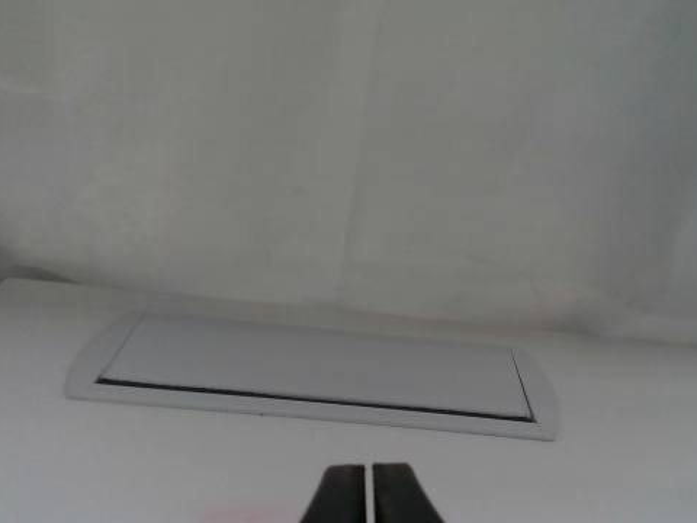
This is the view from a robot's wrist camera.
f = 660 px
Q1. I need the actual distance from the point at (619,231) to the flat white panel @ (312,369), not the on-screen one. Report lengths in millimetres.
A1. 283 mm.

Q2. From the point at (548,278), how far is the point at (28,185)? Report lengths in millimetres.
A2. 448 mm.

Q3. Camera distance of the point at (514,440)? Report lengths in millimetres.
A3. 441 mm.

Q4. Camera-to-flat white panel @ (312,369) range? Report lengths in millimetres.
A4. 497 mm.

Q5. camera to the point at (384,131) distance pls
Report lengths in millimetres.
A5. 515 mm.

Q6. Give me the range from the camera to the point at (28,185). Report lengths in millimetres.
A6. 566 mm.

